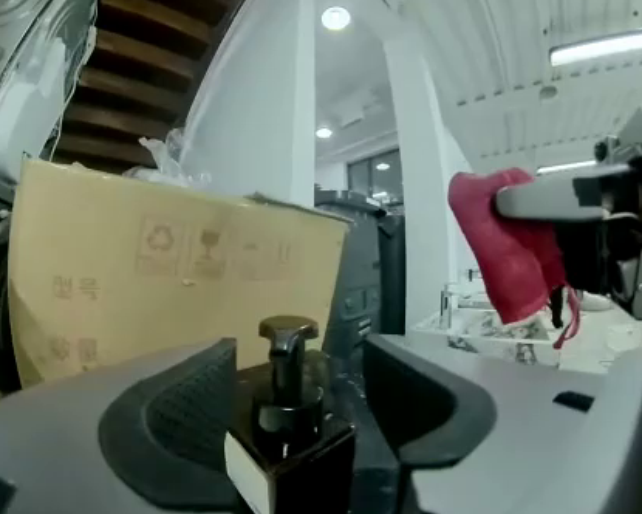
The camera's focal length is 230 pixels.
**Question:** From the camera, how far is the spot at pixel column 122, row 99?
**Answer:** 1.066 m

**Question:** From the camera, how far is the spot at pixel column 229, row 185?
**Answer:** 0.996 m

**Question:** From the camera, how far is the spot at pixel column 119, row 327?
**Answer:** 0.214 m

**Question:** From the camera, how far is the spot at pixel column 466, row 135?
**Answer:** 3.005 m

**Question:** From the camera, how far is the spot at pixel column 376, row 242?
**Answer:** 1.226 m

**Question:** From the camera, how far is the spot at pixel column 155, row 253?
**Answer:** 0.233 m

